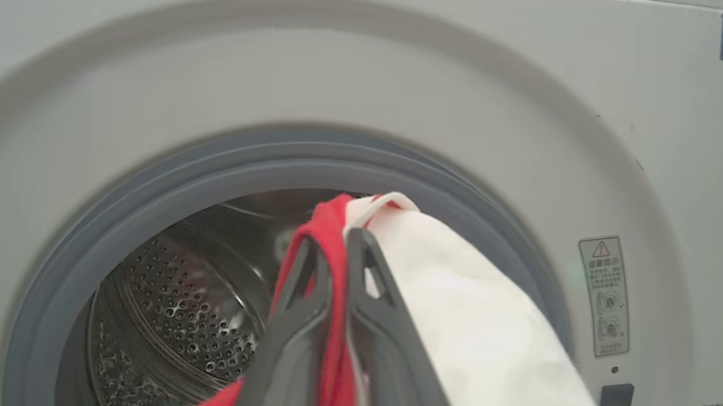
farther target (point <574, 290>, point <435, 197>) = point <574, 290>
point <707, 270> depth (from camera) (centimeters) = 23
Distance (point <626, 228>, point <319, 67>) (centimeters) = 17
point <173, 135> depth (centimeters) = 18
point <574, 290>–point <707, 270> distance (centimeters) = 7
